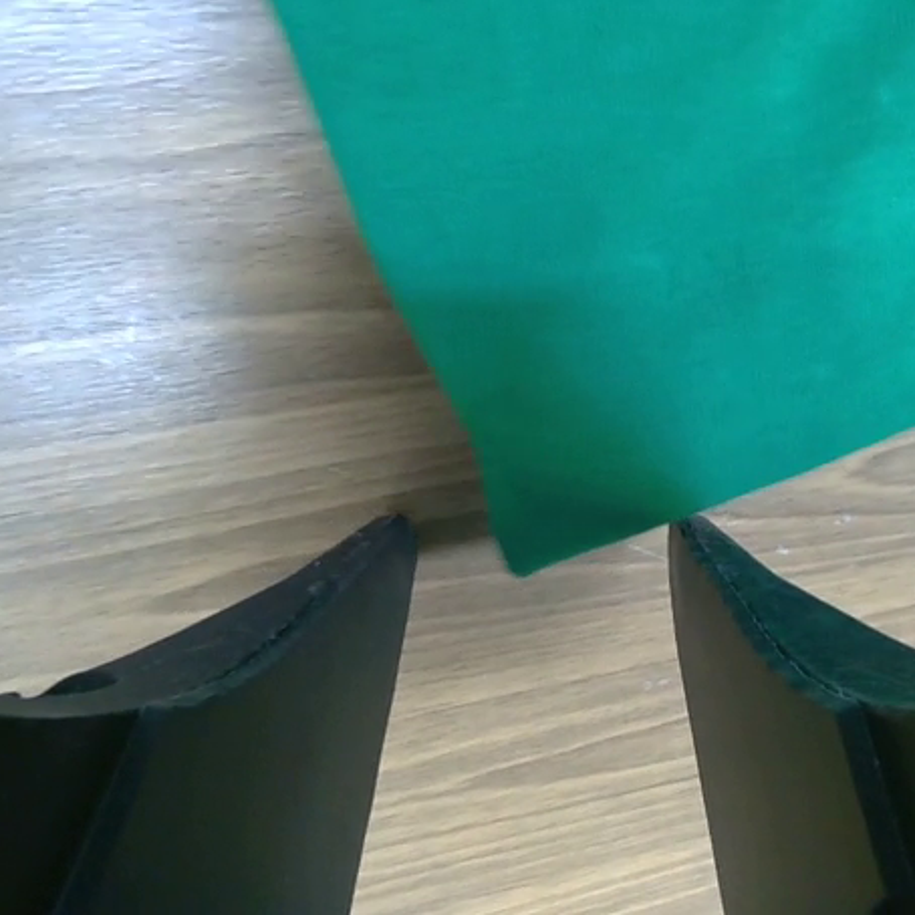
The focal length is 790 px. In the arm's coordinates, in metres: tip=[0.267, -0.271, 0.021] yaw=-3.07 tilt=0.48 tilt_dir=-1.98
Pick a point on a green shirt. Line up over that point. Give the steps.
Green shirt: at (766, 210)
Where the gripper would land: (530, 506)
Gap right in the picture ≈ 0.043 m
Gap up in the picture ≈ 0.056 m
Picture right, in the arm's axes = (cos(yaw), sin(yaw)) = (cos(-3.07), sin(-3.07)) = (-0.997, -0.072)
Picture up, in the arm's axes = (-sin(yaw), cos(yaw)) = (0.072, -0.997)
Move = gap right * picture right + gap up * picture up = 0.043 * (-0.997, -0.072) + 0.056 * (0.072, -0.997) = (-0.039, -0.059) m
Target = tip + move = (0.267, -0.271) + (-0.039, -0.059) = (0.228, -0.330) m
Length of the move = sqrt((-0.039)^2 + (-0.059)^2) = 0.071 m
Lined up before moving (within 0.02 m)? 0.071 >= 0.02, so no
